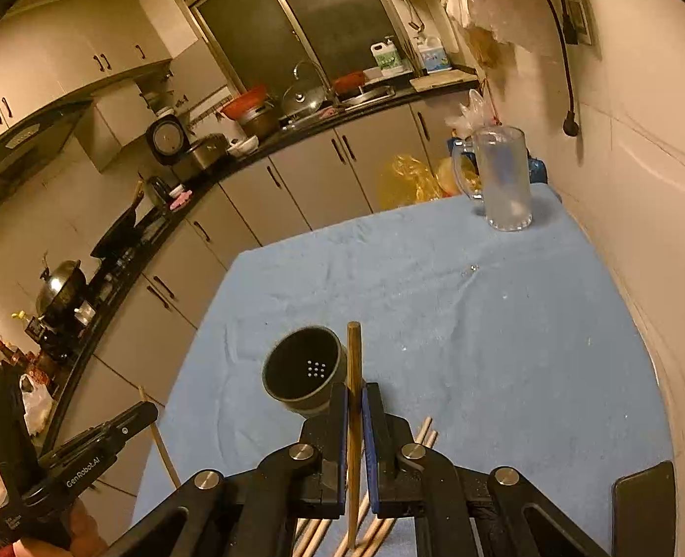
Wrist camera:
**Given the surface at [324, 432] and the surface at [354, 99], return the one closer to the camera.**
surface at [324, 432]

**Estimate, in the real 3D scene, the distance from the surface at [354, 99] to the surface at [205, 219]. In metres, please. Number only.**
1.00

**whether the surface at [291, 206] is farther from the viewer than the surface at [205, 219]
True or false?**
true

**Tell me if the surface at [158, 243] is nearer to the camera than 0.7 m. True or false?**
false

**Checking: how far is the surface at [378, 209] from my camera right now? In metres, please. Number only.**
1.59

